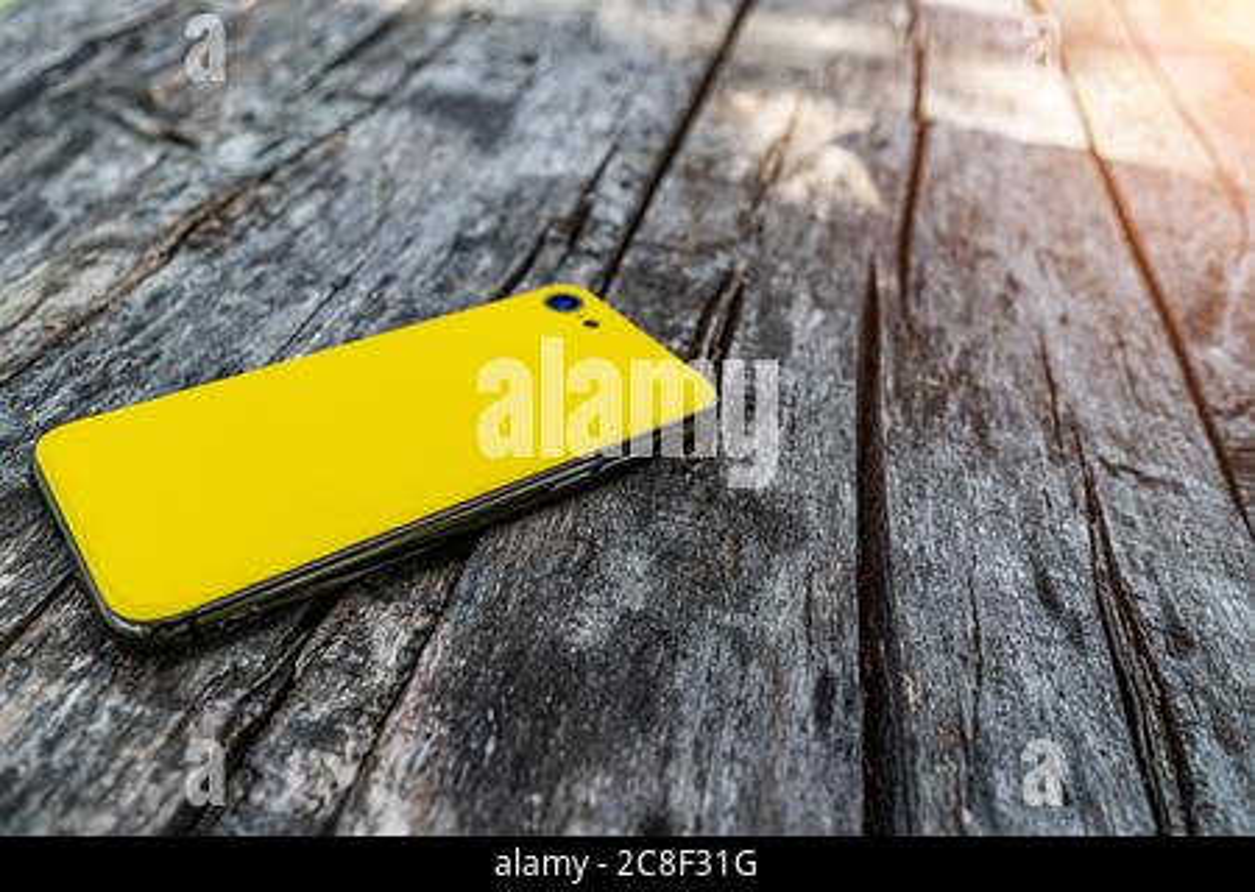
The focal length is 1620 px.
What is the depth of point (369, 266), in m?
0.421
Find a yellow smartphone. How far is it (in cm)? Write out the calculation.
Position in the image: (352, 452)
Endpoints: (68, 542), (676, 358)
Apparent span = √((676 − 68)² + (542 − 358)²) = 635 px
Real span ≈ 12.7 cm
Depth = focal length × real span / apparent span = 1620 × 12.7 / 635 = 32.4 cm
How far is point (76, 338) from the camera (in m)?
0.378
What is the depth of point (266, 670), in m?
0.295
